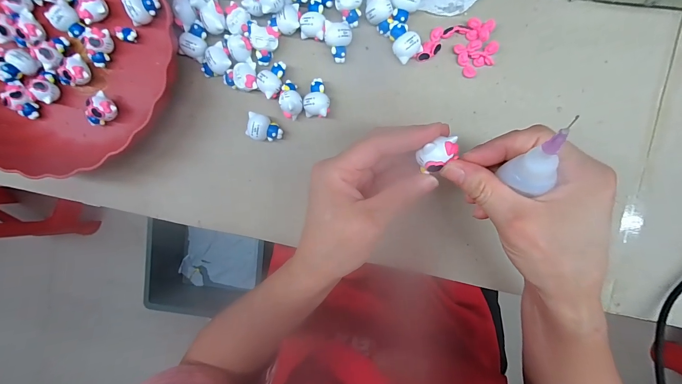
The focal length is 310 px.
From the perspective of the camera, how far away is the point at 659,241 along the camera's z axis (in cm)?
27.7

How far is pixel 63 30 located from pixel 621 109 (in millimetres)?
540

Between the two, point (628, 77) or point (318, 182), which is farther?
point (628, 77)

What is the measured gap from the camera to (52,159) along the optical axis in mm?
311

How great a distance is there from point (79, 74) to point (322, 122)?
247 millimetres

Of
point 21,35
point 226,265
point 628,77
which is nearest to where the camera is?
point 628,77

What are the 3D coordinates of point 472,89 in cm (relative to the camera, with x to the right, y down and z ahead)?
(12.2, -9.6, 28.9)

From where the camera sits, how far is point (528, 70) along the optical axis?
0.930ft

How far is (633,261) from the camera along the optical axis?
0.281m

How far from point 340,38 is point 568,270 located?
9.79 inches

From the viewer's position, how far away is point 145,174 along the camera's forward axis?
1.057ft

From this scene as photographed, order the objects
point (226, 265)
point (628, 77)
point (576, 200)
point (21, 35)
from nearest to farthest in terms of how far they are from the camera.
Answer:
point (576, 200) < point (628, 77) < point (21, 35) < point (226, 265)

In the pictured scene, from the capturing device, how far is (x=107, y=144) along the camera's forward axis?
32.7cm

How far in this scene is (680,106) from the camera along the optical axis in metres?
0.272

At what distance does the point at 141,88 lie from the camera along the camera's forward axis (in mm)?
328

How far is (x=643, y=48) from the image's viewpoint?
27.2cm

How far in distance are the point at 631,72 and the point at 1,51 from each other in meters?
0.611

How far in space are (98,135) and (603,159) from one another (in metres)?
0.500

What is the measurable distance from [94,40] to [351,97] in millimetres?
257

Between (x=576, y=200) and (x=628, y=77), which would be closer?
(x=576, y=200)

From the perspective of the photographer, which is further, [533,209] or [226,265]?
[226,265]

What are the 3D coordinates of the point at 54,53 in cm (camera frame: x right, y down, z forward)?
(-29.1, -14.0, 31.4)

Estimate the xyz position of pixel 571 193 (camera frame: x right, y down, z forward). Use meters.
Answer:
(0.127, 0.001, 0.171)
